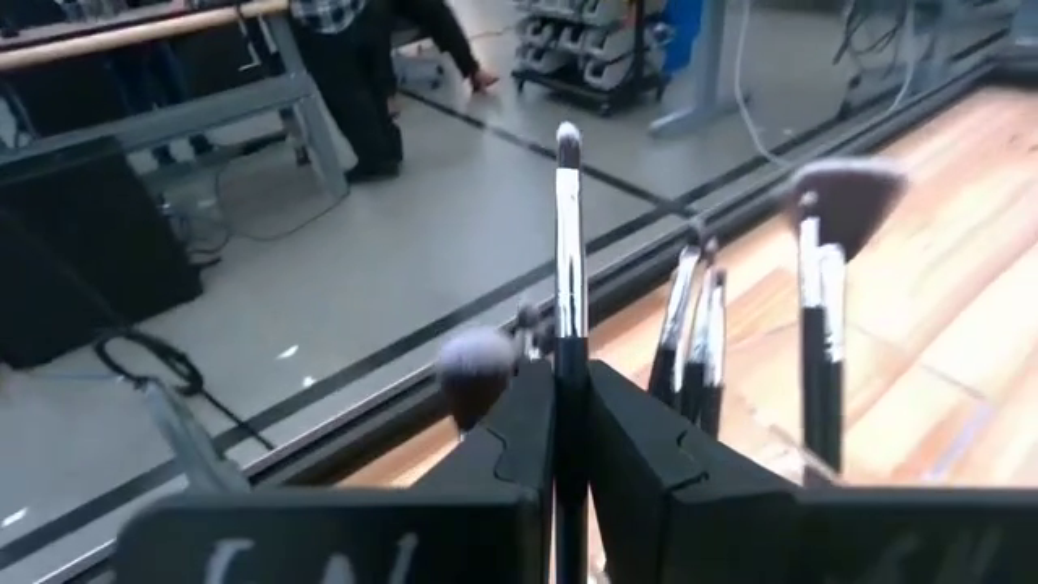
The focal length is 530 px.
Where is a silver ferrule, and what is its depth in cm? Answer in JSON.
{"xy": [831, 252], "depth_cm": 17.7}
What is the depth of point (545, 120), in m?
2.876
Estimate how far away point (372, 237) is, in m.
2.082
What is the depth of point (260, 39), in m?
2.120
